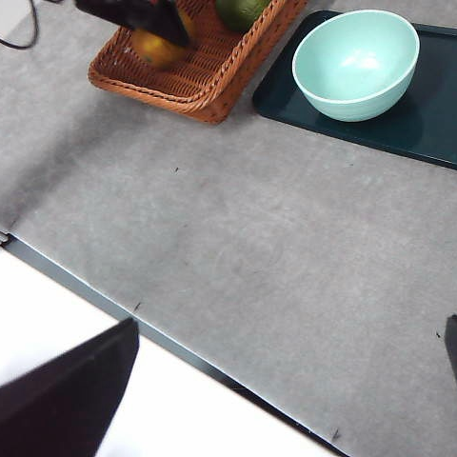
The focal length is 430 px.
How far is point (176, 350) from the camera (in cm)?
38.4
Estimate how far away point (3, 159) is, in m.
0.57
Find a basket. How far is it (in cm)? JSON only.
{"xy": [228, 61], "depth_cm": 44.5}
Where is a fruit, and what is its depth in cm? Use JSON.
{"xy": [239, 14], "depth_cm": 50.3}
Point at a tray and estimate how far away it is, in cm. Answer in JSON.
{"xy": [450, 121], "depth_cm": 41.2}
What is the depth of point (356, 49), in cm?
45.5
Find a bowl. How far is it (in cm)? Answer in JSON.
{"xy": [355, 62], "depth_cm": 46.0}
